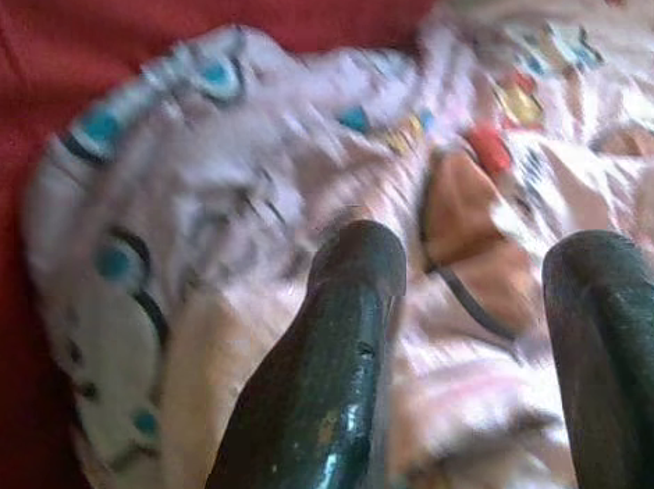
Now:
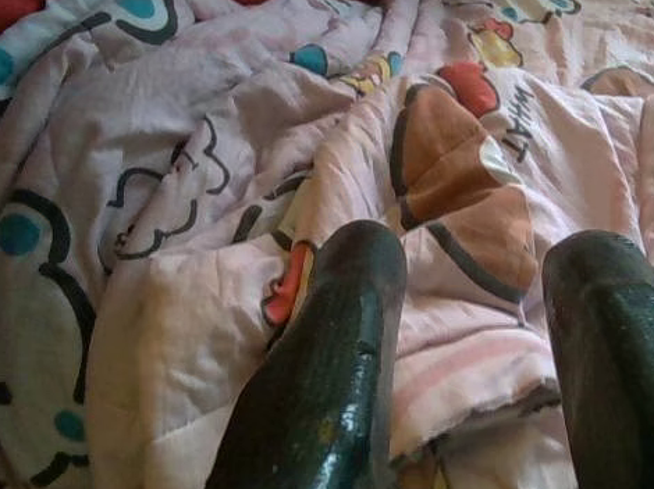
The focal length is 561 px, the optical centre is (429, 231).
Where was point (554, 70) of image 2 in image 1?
[571, 124]
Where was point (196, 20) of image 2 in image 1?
[260, 84]
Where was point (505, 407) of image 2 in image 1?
[499, 430]
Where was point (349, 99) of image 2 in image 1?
[385, 158]
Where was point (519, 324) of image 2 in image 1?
[515, 359]
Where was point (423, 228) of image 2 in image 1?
[439, 276]
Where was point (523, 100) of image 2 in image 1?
[536, 163]
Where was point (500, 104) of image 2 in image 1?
[514, 167]
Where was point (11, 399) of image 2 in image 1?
[98, 396]
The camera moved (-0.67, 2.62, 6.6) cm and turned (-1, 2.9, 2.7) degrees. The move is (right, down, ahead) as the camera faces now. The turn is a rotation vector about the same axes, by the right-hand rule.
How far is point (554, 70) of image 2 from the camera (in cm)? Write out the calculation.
In image 1: (571, 124)
Lens distortion: small
With the camera's turn undone = (571, 124) rotated by (1, -2.9, -2.7) degrees = (536, 109)
Parallax in y = 109 - 70 = 39 px
Pixels from centre = 109 - 231 = -122 px
Depth = (focal length * move down - pixels from centre * move ahead) / parallax = (561 * 2.62 - (-122) * 6.6) / 39 = (1469.82 - (-805.2)) / 39 = 2275.02 / 39 = 58.3 cm
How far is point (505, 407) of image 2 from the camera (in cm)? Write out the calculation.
In image 1: (499, 430)
Lens distortion: small
With the camera's turn undone = (499, 430) rotated by (1, -2.9, -2.7) degrees = (479, 415)
Parallax in x = 479 - 505 = -26 px
Pixels from centre = 479 - 429 = 50 px
Depth = (focal length * move right - pixels from centre * move ahead) / parallax = (561 * (-0.67) - 50 * 6.6) / (-26) = (-375.87 - 330) / (-26) = -705.87 / (-26) = 27.1 cm
